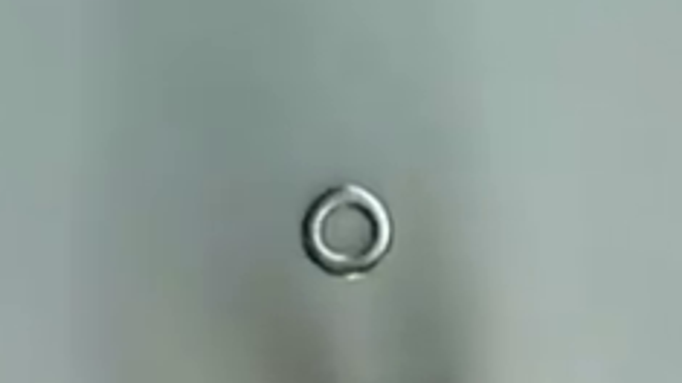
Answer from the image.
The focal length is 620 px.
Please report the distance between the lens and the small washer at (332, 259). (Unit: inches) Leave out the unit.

5.0

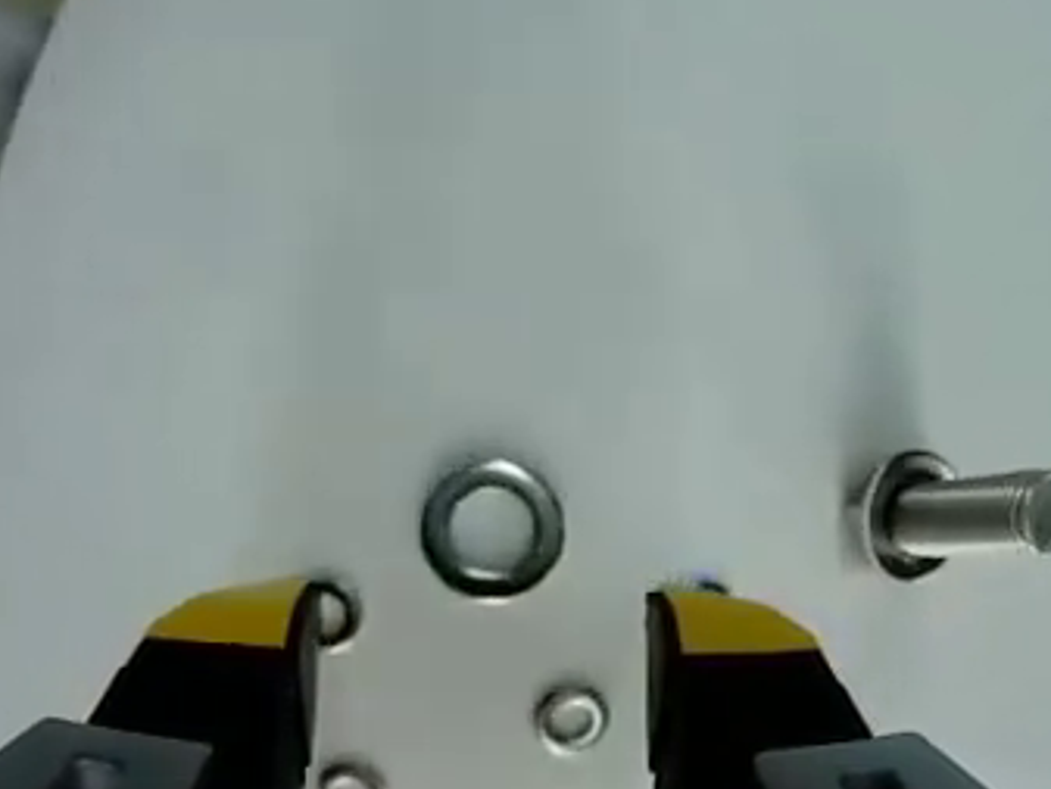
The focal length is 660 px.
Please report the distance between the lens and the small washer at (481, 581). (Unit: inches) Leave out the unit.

6.0

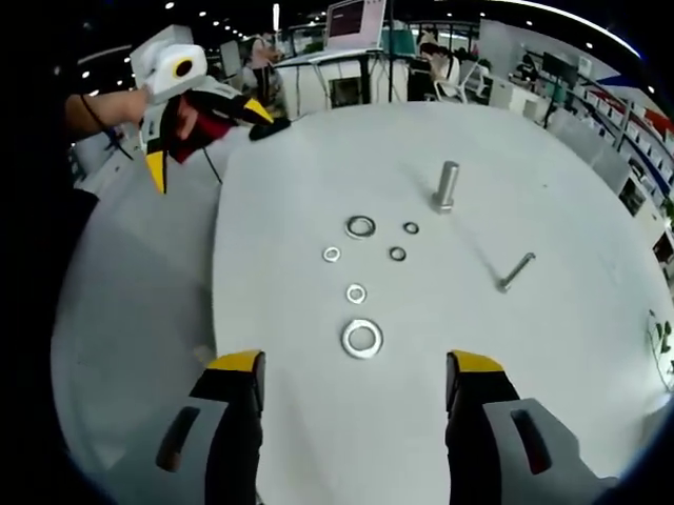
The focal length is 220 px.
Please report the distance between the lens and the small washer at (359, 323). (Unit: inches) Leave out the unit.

7.4

